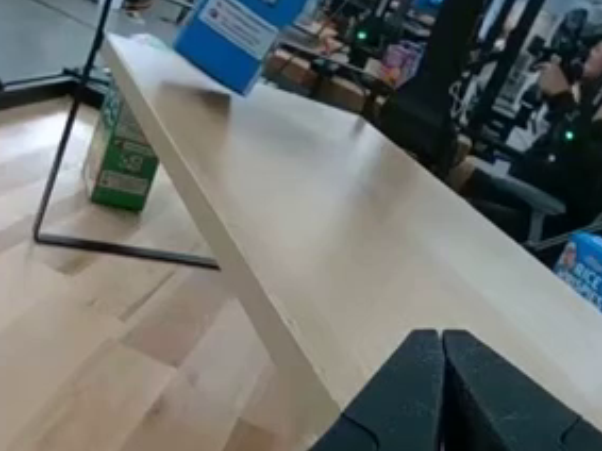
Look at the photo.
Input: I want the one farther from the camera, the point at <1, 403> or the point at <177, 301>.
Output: The point at <177, 301>
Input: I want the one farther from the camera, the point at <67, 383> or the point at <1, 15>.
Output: The point at <1, 15>
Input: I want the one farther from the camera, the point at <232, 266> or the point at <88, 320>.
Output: The point at <88, 320>
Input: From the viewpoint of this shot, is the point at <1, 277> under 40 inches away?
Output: Yes
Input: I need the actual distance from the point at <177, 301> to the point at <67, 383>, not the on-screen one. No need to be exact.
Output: 5 inches
